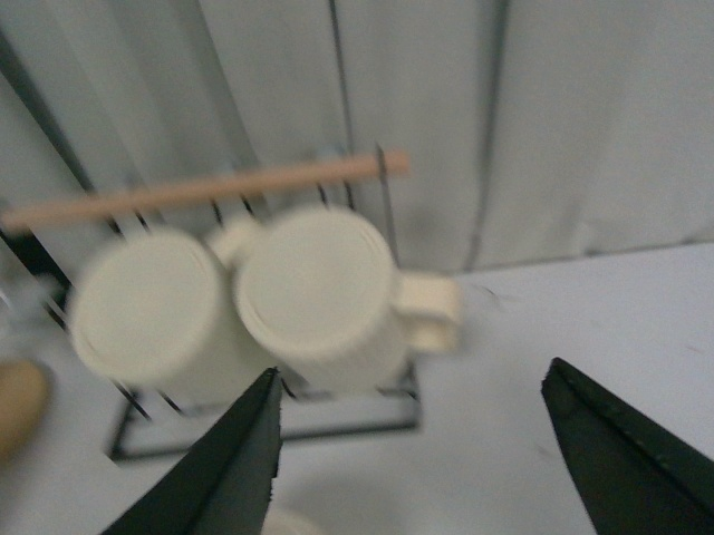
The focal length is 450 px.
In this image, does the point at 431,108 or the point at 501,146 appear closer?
the point at 431,108

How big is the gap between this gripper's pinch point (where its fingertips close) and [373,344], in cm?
10.6

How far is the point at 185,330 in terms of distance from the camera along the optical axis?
0.645 feet

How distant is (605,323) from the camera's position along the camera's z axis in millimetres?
350

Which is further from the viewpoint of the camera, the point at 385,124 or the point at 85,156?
the point at 85,156

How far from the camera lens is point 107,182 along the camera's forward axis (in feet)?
1.082

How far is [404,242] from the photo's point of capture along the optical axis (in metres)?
0.369

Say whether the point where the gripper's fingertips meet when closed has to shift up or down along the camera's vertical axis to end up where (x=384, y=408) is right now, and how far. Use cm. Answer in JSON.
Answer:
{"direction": "down", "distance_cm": 7.5}

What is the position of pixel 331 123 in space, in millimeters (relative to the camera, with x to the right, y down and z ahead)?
(-16, -93, 274)

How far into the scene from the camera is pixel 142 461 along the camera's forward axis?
324mm

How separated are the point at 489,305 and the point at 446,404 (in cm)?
10.3

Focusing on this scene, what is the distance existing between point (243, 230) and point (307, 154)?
8.7 cm

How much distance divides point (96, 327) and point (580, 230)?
1.188 ft

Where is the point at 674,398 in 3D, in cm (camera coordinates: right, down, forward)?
(21.4, 8.5, 29.7)

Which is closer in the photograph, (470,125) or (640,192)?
(470,125)

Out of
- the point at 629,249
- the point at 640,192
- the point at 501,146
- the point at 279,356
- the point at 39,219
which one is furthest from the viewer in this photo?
the point at 629,249

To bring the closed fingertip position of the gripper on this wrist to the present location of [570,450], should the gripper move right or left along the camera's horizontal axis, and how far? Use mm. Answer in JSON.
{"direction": "right", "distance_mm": 34}

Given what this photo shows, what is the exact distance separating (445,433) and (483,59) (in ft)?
0.788

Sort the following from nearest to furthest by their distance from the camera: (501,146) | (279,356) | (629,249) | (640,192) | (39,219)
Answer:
(279,356) → (39,219) → (501,146) → (640,192) → (629,249)

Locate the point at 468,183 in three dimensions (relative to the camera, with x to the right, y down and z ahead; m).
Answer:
(0.081, -0.066, 0.325)

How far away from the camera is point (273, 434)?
0.336 feet

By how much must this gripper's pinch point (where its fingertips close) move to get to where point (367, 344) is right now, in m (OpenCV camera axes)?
(-0.003, 0.010, 0.100)

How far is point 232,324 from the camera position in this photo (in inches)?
8.31

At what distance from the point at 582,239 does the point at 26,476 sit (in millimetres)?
487

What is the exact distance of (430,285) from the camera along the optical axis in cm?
20.2

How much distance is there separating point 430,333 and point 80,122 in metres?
0.269

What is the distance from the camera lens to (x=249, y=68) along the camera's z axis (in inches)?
9.81
